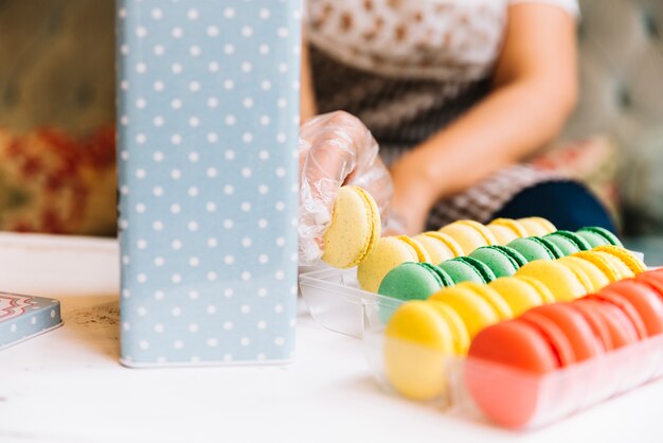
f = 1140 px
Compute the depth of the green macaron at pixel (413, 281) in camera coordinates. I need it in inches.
The depth is 22.3 in.
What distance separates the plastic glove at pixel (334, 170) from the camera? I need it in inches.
Close to 24.9 in.
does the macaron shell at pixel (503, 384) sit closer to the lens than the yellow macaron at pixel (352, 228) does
Yep.
